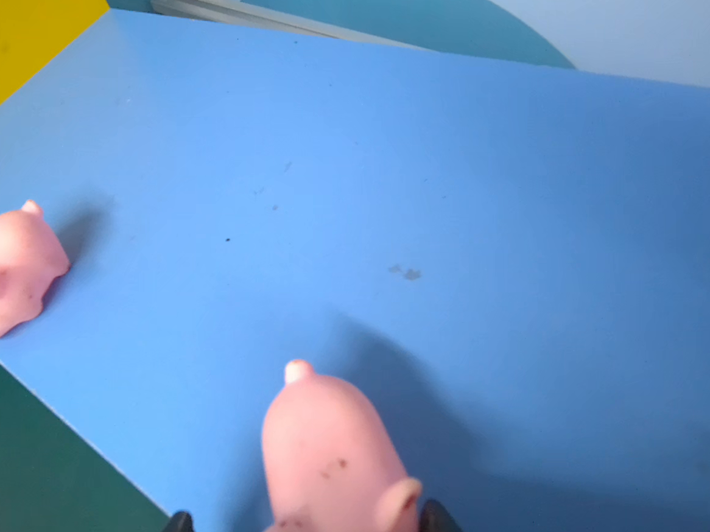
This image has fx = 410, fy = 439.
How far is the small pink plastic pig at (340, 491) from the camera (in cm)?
7.9
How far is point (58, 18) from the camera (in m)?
0.249
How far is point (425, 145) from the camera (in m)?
0.154
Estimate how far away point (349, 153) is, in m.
0.161
